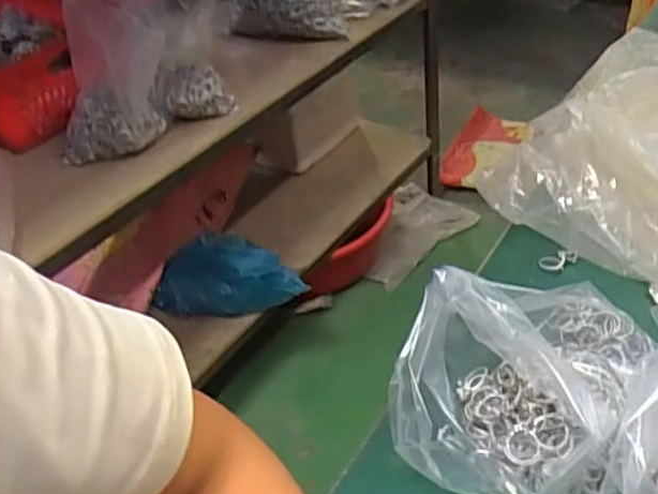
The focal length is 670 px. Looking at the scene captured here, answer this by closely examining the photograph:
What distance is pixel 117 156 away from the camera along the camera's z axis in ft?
3.25

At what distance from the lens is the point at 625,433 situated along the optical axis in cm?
33.1

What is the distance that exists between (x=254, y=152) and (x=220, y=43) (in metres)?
0.31

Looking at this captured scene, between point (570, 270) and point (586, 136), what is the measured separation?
0.13 m

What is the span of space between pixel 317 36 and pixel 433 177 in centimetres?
57.6

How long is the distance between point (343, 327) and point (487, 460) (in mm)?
1090

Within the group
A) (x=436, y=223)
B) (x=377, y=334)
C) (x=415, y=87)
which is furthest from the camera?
(x=415, y=87)

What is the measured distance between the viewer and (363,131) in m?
1.63

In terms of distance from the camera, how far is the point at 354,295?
1554mm

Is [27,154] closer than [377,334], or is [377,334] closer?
[27,154]

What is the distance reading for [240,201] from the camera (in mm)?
1418

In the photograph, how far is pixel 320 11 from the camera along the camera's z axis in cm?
119.7

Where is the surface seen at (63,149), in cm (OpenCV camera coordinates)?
(-39.6, -14.6, 102.9)

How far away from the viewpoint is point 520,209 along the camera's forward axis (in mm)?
575

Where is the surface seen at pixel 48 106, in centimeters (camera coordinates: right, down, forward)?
(-42.2, -21.1, 104.0)

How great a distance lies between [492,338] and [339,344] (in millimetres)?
1075

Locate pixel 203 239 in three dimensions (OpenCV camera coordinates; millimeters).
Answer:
(-234, -14, 1264)

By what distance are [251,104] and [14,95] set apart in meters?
0.39

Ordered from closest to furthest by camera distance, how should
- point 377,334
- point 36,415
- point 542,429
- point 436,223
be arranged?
point 36,415 < point 542,429 < point 377,334 < point 436,223

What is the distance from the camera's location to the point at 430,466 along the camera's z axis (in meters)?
0.40

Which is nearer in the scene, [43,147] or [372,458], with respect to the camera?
[372,458]

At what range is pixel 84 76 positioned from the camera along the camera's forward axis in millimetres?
1113

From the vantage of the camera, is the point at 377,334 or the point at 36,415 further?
the point at 377,334
